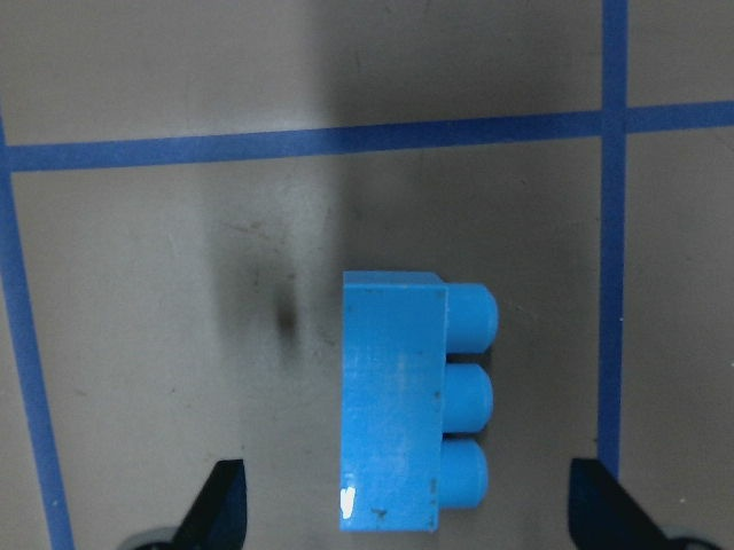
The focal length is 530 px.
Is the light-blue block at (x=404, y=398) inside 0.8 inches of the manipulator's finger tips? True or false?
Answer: false
